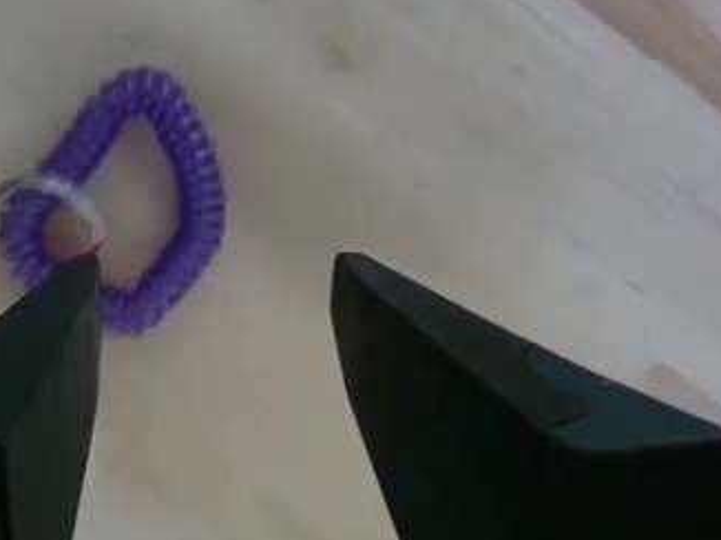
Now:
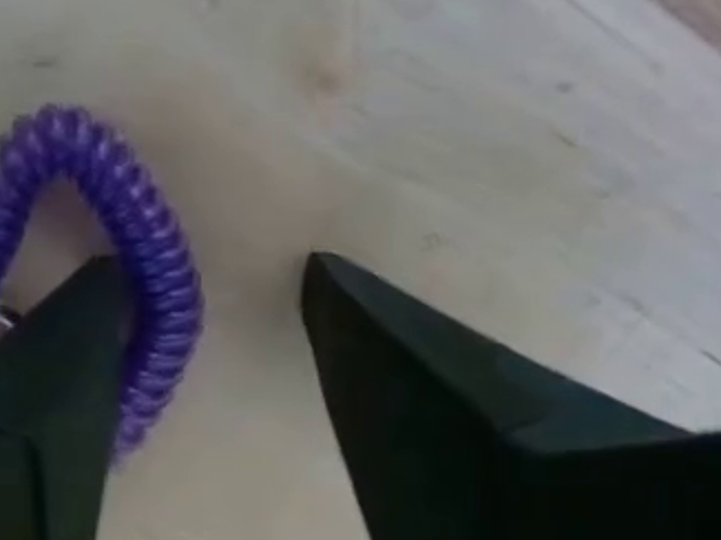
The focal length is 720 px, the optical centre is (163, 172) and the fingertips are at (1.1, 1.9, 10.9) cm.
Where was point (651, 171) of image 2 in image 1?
[586, 138]
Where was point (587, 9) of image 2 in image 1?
[540, 15]
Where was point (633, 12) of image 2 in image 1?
[574, 17]
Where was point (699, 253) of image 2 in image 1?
[627, 203]
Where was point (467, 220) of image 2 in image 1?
[446, 169]
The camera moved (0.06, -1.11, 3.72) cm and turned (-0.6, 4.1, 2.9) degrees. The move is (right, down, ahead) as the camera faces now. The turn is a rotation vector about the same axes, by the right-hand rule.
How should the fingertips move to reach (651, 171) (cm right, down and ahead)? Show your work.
Same point in image 1: (586, 138)
Lens distortion: small
Without the rotation = (586, 138) rotated by (0.6, -4.1, -2.9) degrees = (517, 113)
Parallax in x = 517 - 651 = -134 px
Pixels from centre = 517 - 163 = 354 px
Depth = (focal length × move right - pixels from centre × move ahead) / parallax = (720 × 0.06 - 354 × 3.72) / (-134) = (43.2 - 1316.88) / (-134) = -1273.68 / (-134) = 9.5 cm
Right of the camera = (x - centre x) × depth / focal length = (651 - 163) × 9.5 / 720 = 6.4 cm
Down from the camera = (y - centre y) × depth / focal length = (171 - 172) × 9.5 / 720 = 0.0 cm
From the fingertips = (right, down, depth) - fingertips = (6.4, 0.0, 9.5) - (1.1, 1.9, 10.9) = (5.3, -1.9, -1.4) cm
If I closed now, would that point be between the fingertips? no
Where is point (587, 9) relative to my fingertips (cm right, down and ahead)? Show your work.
Same point in image 1: (540, 15)
Lens distortion: small
Without the rotation = (540, 15) rotated by (0.6, -4.1, -2.9) degrees = (469, -5)
Parallax in x = 469 - 587 = -118 px
Pixels from centre = 469 - 163 = 306 px
Depth = (focal length × move right - pixels from centre × move ahead) / parallax = (720 × 0.06 - 306 × 3.72) / (-118) = (43.2 - 1138.32) / (-118) = -1095.12 / (-118) = 9.3 cm
Right of the camera = (x - centre x) × depth / focal length = (587 - 163) × 9.3 / 720 = 5.5 cm
Down from the camera = (y - centre y) × depth / focal length = (9 - 172) × 9.3 / 720 = -2.1 cm
From the fingertips = (right, down, depth) - fingertips = (5.5, -2.1, 9.3) - (1.1, 1.9, 10.9) = (4.4, -4.0, -1.6) cm
If I closed now, would that point be between the fingertips? no
